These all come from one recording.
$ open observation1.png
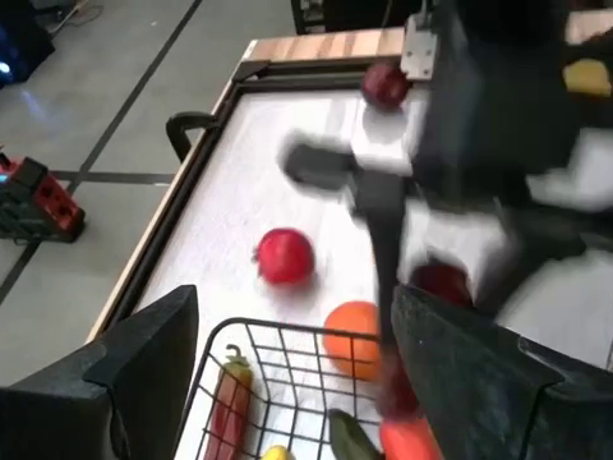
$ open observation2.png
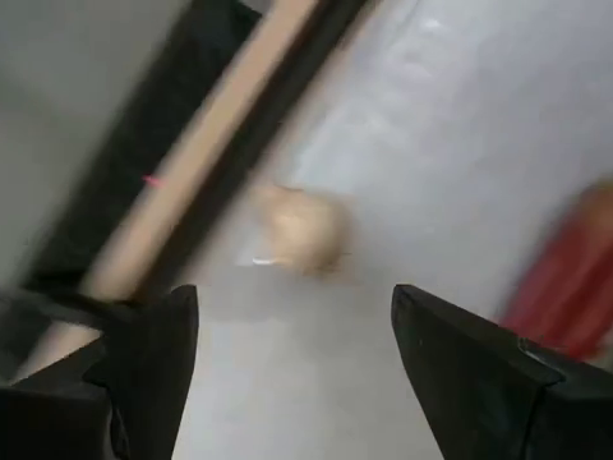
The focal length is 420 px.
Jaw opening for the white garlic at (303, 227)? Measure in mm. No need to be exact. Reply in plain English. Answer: I'd estimate 41 millimetres.
